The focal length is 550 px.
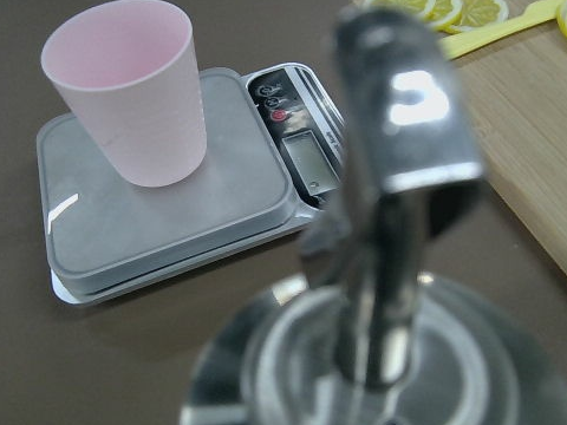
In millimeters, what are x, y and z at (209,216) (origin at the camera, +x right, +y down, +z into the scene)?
(-42, 2, 312)

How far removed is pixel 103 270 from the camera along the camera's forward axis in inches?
11.73

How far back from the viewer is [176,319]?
316mm

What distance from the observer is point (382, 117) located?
0.298 feet

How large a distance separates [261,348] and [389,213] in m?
0.057

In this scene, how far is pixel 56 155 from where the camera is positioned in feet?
1.178

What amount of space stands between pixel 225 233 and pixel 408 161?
0.229 meters

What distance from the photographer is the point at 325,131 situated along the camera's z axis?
0.366 metres

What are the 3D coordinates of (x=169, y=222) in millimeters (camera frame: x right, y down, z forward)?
(-65, 6, 313)

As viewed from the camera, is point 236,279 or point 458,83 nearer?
point 236,279

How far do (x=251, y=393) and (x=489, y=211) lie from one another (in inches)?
9.90

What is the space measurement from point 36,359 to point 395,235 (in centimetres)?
28.1

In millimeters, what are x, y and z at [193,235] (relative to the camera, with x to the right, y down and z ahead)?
(-50, 13, 305)

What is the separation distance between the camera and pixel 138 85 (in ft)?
0.841

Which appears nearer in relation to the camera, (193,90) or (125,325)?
(193,90)

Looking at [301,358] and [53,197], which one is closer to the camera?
[301,358]

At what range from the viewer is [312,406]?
0.396ft

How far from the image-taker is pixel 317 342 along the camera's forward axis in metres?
0.128

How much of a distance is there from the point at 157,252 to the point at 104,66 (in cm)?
11.1

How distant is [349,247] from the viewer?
10.5 centimetres

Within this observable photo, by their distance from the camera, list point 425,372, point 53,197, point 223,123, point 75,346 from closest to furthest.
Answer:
1. point 425,372
2. point 75,346
3. point 53,197
4. point 223,123

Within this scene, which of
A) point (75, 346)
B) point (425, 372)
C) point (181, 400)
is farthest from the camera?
point (75, 346)

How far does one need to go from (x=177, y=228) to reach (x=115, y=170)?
6.6 centimetres
